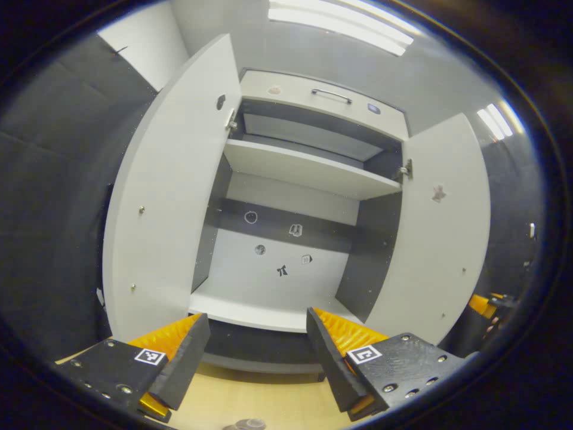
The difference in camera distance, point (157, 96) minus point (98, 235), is -18.0 inches.
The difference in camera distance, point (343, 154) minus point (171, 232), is 18.4 inches.
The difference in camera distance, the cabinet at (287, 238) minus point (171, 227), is 17.5 inches.
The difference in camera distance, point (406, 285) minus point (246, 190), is -12.7 inches.
